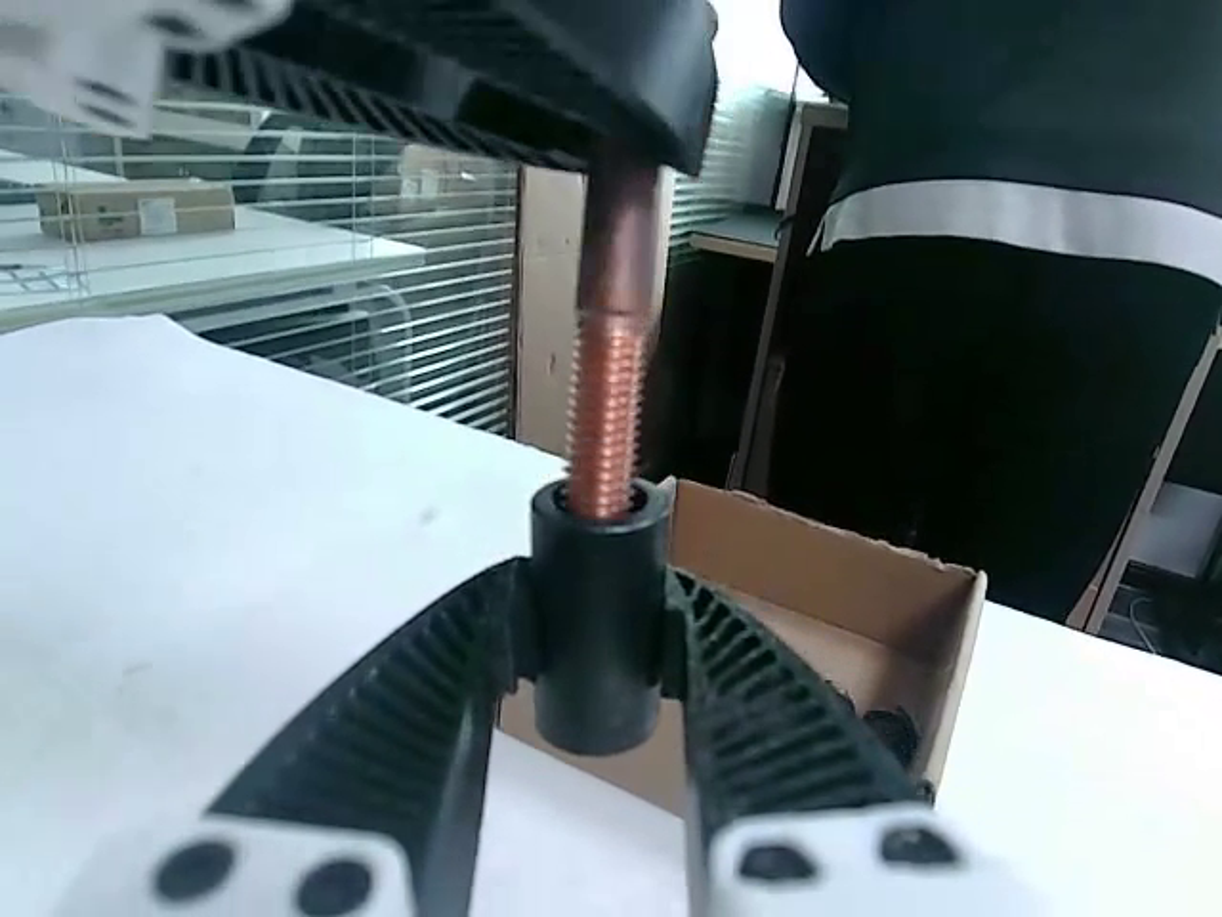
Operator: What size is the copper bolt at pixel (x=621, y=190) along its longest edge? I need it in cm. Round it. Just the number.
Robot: 5
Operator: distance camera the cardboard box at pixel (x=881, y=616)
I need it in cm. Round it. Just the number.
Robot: 40
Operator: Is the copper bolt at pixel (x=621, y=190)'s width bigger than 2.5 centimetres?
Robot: No
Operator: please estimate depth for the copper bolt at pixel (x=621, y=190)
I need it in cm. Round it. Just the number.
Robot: 12
